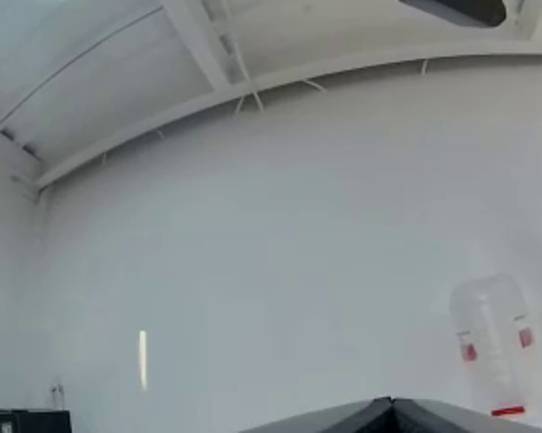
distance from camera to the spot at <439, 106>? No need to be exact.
Looks like 146 cm.
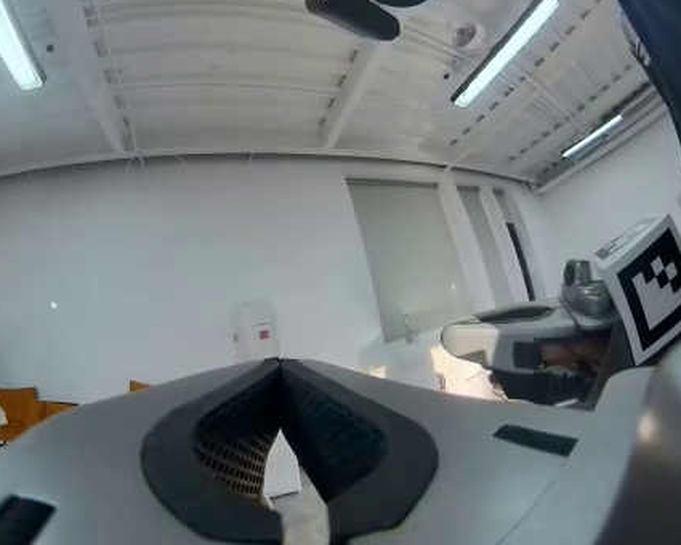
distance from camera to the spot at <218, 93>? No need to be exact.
Looks like 148 cm.
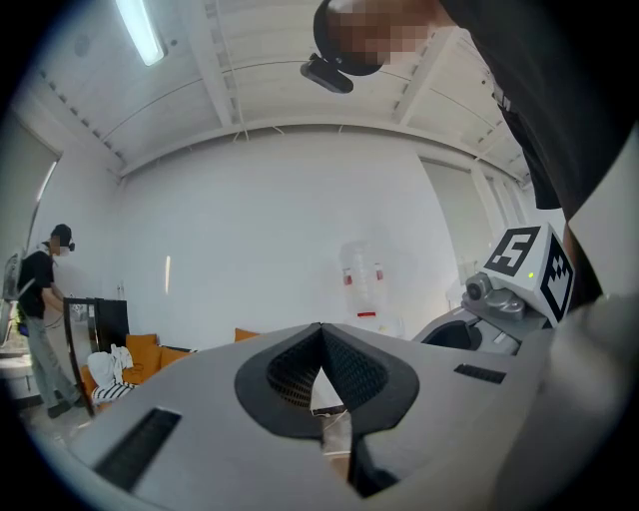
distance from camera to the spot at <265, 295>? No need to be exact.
Looks like 111 cm.
